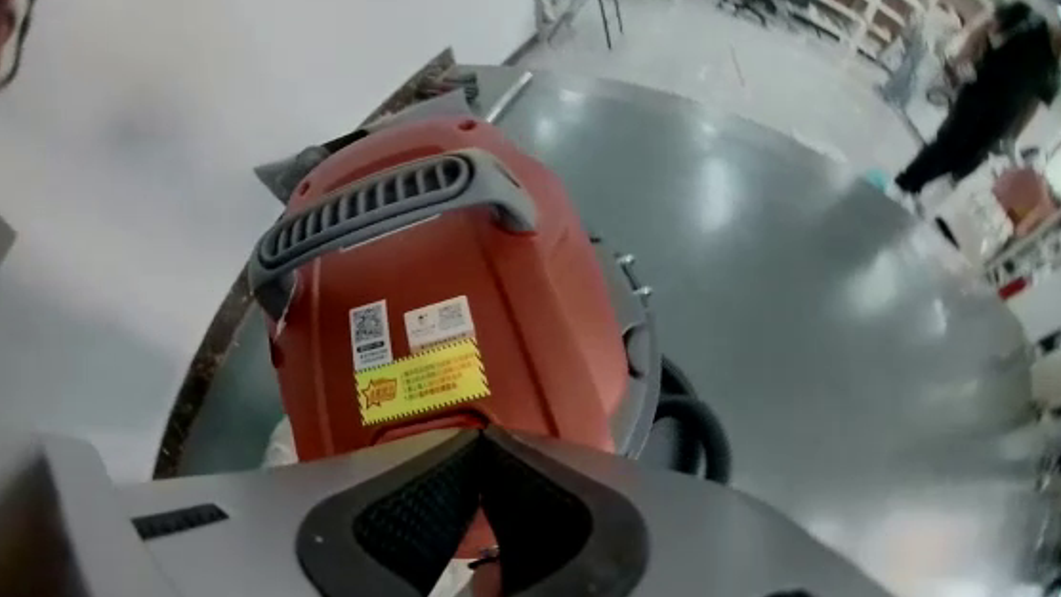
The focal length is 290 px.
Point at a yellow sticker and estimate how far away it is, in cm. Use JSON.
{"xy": [436, 378], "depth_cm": 12.1}
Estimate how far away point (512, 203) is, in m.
0.124
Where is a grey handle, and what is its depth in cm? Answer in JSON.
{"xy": [405, 195], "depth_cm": 11.1}
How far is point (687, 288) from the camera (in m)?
0.530
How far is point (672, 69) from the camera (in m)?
1.402
